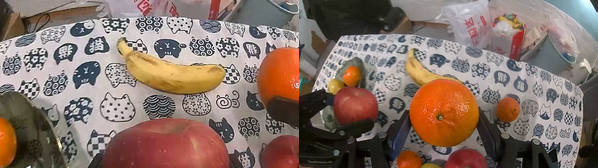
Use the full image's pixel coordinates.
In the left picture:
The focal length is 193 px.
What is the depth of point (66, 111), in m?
0.212
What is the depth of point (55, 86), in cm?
22.8
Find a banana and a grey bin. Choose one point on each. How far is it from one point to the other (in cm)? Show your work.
Banana: at (172, 72), depth ≈ 22.6 cm
Grey bin: at (269, 7), depth ≈ 60.0 cm
Difference across the image ≈ 53.0 cm
Depth difference = 60.0 − 22.6 = 37.4 cm
Straight-line distance = √(difference across the image² + depth difference²) = √(53.0² + 37.4²) = 64.9 cm
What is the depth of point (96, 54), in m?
0.233
